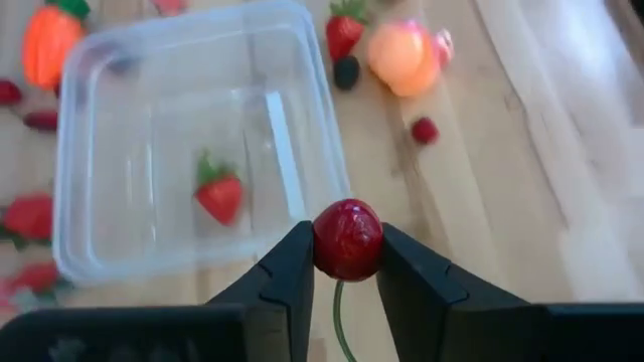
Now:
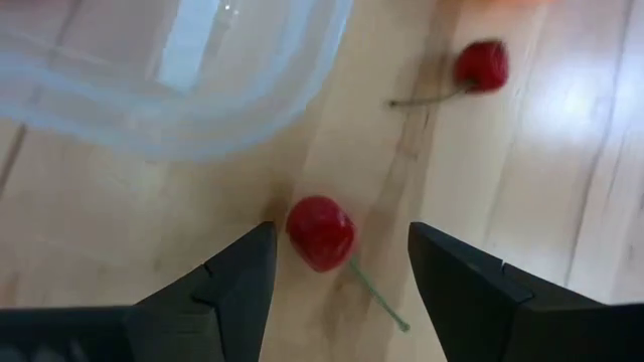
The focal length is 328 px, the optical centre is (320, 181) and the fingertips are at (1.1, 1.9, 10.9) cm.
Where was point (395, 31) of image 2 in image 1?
[370, 133]
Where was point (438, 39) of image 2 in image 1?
[395, 126]
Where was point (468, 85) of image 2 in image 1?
[423, 142]
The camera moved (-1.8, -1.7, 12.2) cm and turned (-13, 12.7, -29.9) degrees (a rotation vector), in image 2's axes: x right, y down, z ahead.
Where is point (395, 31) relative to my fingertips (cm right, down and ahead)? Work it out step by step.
In image 1: (370, 133)
Lens distortion: small
With the camera's turn undone = (370, 133) rotated by (13, -12.7, 29.9) degrees = (338, 72)
Shift in x = 338 − 395 = -57 px
Pixels from centre = 338 − 320 = 18 px
Depth = (focal length × move right − pixels from centre × move ahead) ÷ shift = (328 × (-1.8) − 18 × 12.2) ÷ (-57) = (-590.4 − 219.6) ÷ (-57) = -810 ÷ (-57) = 14.2 cm
Right of the camera = (x − centre x) × depth ÷ focal length = (395 − 320) × 14.2 ÷ 328 = 3.2 cm
Down from the camera = (y − centre y) × depth ÷ focal length = (31 − 181) × 14.2 ÷ 328 = -6.5 cm
From the fingertips = (right, down, depth) − fingertips = (3.2, -6.5, 14.2) − (1.1, 1.9, 10.9) = (2.1, -8.4, 3.3) cm
Between the fingers? no
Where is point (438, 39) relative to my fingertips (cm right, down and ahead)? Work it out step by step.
In image 1: (395, 126)
Lens distortion: small
With the camera's turn undone = (395, 126) rotated by (13, -12.7, 29.9) degrees = (363, 80)
Shift in x = 363 − 438 = -75 px
Pixels from centre = 363 − 320 = 43 px
Depth = (focal length × move right − pixels from centre × move ahead) ÷ shift = (328 × (-1.8) − 43 × 12.2) ÷ (-75) = (-590.4 − 524.6) ÷ (-75) = -1115 ÷ (-75) = 14.9 cm
Right of the camera = (x − centre x) × depth ÷ focal length = (438 − 320) × 14.9 ÷ 328 = 5.4 cm
Down from the camera = (y − centre y) × depth ÷ focal length = (39 − 181) × 14.9 ÷ 328 = -6.5 cm
From the fingertips = (right, down, depth) − fingertips = (5.4, -6.5, 14.9) − (1.1, 1.9, 10.9) = (4.3, -8.4, 4.0) cm
Between the fingers? no
